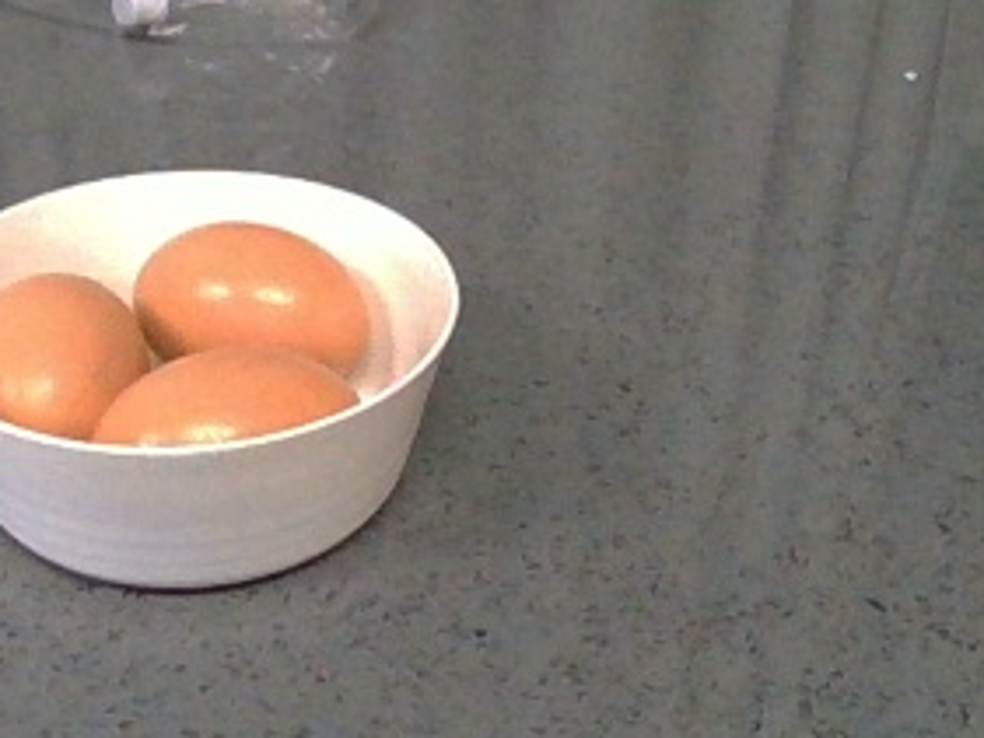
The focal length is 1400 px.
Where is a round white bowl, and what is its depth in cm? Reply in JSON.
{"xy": [201, 515], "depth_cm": 26.5}
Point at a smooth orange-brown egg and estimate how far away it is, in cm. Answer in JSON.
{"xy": [225, 393], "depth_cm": 27.4}
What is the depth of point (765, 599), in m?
0.287
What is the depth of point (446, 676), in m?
0.268
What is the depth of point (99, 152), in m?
0.481
